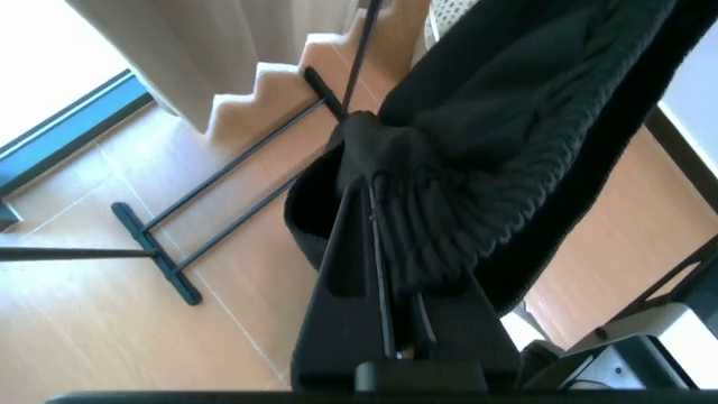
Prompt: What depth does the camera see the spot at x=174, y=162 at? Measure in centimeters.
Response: around 122.3 cm

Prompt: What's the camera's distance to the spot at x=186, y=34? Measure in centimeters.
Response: around 84.3 cm

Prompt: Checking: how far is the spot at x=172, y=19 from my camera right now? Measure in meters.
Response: around 0.783 m

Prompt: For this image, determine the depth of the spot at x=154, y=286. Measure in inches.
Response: around 46.5 in

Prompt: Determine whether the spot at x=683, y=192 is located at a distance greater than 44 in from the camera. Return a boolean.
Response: true

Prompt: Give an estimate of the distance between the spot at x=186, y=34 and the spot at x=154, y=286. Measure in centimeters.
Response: around 78.9 cm

